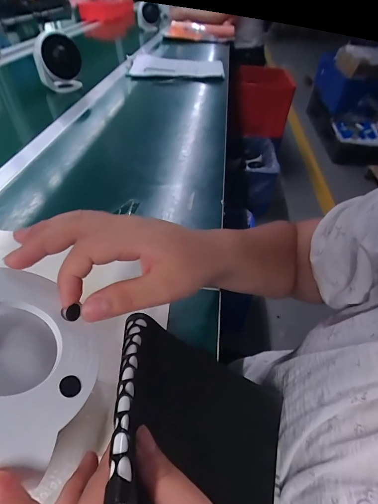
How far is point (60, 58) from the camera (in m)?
0.723
